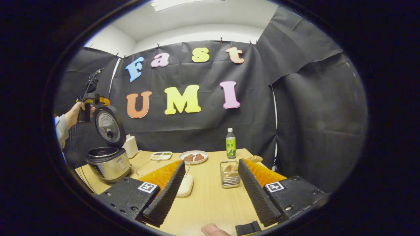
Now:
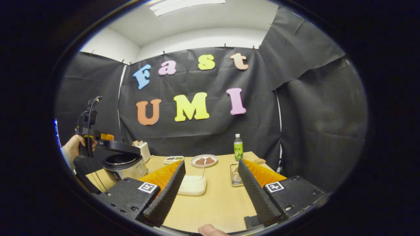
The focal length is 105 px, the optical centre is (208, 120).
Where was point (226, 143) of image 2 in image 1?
[218, 139]
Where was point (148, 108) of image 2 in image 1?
[138, 100]
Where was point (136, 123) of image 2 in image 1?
[126, 116]
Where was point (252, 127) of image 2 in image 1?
[246, 122]
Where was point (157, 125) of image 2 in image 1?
[147, 118]
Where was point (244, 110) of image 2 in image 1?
[238, 105]
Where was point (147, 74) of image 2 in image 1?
[140, 67]
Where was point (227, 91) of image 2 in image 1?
[221, 84]
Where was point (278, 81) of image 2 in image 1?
[275, 76]
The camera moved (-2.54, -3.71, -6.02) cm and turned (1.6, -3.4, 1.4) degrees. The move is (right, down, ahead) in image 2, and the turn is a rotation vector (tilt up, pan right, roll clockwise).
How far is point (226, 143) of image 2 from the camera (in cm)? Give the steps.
In image 1: (218, 139)
Lens distortion: small
Corrected for the turn = (218, 139) rotated by (-1.6, 3.4, -1.4) degrees = (225, 142)
Parallax in x = 225 - 226 = -1 px, too small to triangulate
Depth: about 100.5 cm
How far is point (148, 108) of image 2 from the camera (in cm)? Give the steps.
In image 1: (138, 100)
Lens distortion: too large to triangulate
Depth: about 101.3 cm
